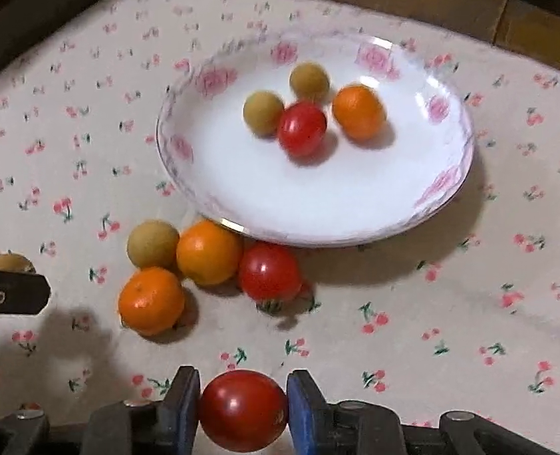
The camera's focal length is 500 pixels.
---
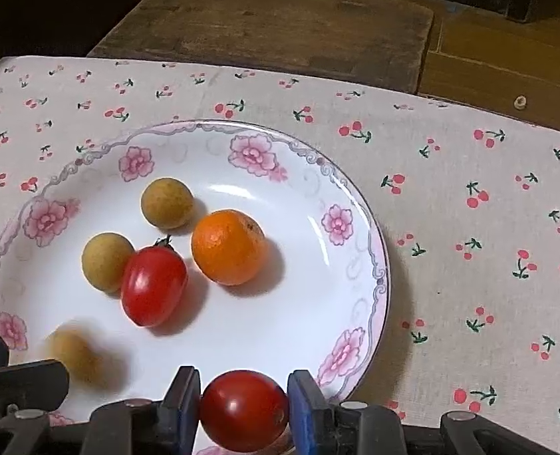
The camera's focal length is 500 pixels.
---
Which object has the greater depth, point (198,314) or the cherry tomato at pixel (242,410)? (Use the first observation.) Point (198,314), I'd say.
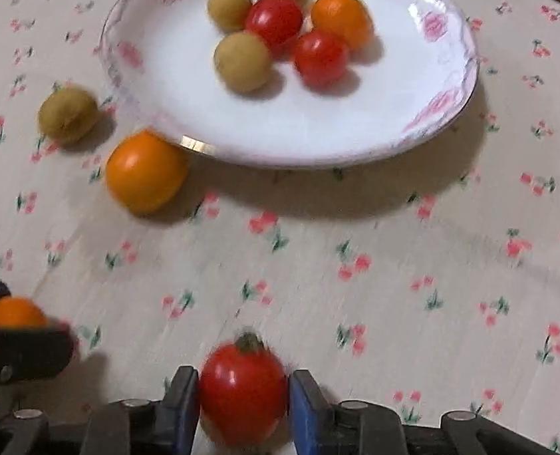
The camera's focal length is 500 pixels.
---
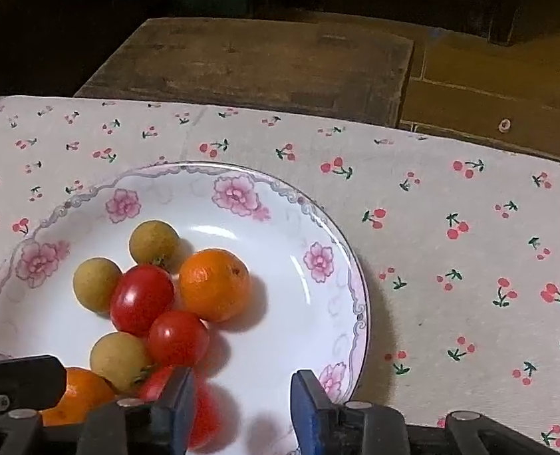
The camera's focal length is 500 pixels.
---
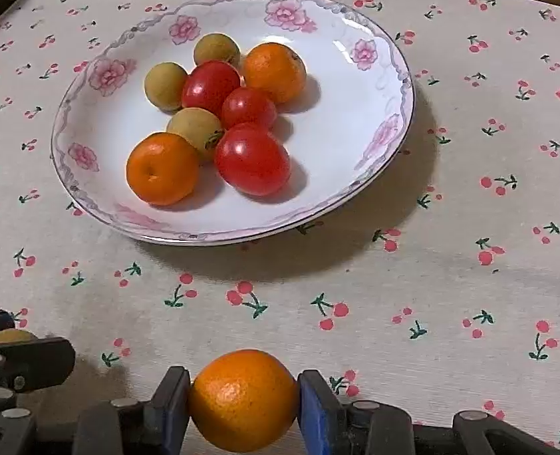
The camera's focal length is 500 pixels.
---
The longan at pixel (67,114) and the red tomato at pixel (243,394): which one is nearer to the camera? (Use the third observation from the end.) The red tomato.
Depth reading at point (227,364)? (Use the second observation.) Roughly 21.1 centimetres.
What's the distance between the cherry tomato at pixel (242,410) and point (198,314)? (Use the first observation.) About 13.1 centimetres apart.
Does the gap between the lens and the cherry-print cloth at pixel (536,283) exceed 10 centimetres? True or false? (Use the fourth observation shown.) true
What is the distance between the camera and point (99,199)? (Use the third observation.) I'd estimate 22.0 centimetres.
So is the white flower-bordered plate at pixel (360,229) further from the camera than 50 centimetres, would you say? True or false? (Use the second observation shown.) false
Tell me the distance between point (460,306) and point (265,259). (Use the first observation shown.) It comes to 10.6 centimetres.
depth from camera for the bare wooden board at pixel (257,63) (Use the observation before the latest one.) About 41.8 centimetres from the camera.
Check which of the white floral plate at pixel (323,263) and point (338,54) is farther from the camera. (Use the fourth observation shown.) Point (338,54) is further away.
